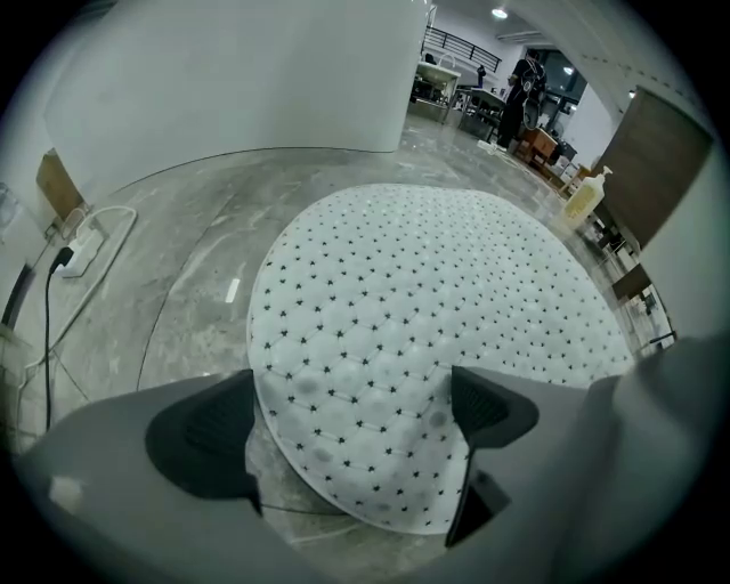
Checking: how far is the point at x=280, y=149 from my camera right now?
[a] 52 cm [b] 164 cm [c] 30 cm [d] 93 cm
[c]
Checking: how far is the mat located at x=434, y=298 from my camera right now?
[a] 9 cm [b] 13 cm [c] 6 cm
[b]
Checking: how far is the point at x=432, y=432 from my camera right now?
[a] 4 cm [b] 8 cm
[b]
